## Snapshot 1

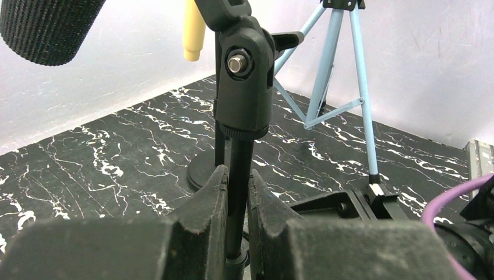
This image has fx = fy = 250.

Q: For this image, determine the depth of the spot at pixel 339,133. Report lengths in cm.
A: 59.6cm.
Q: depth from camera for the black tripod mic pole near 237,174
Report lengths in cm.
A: 11.3cm.
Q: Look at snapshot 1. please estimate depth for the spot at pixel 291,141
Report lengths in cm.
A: 54.9cm.
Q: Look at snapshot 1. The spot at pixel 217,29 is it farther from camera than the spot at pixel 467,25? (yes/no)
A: No.
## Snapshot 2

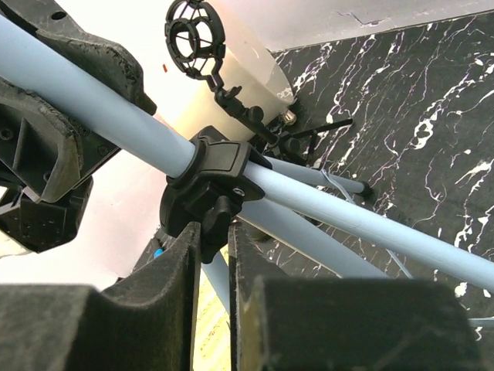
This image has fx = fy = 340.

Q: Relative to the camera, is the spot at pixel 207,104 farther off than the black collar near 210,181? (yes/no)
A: Yes.
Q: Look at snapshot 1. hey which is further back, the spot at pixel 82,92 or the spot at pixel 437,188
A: The spot at pixel 82,92.
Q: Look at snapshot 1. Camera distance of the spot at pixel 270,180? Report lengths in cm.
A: 44.7cm.
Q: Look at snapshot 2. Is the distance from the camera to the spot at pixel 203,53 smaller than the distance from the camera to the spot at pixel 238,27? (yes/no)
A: Yes.
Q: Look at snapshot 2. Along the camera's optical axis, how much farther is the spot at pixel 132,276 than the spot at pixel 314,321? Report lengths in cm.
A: 5.2cm.
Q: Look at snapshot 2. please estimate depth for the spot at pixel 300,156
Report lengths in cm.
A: 57.1cm.
